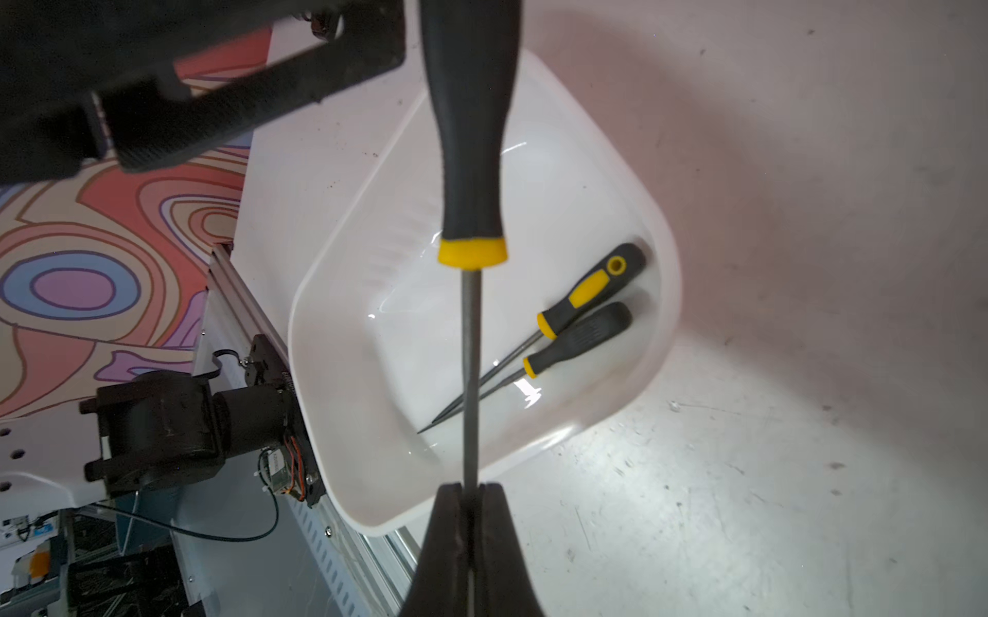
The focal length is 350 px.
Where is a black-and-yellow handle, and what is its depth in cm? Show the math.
Pixel: (622, 264)
Edges: (543, 333), (640, 249)
Apparent size = sqrt((640 - 543)**2 + (333 - 249)**2) = 128 px
Real size ~ 6.2 cm
Depth = focal length * real size / apparent size = 350 * 6.2 / 128 = 17.0 cm
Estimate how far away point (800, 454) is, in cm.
13.9
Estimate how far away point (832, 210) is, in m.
0.133
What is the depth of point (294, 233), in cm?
39.1
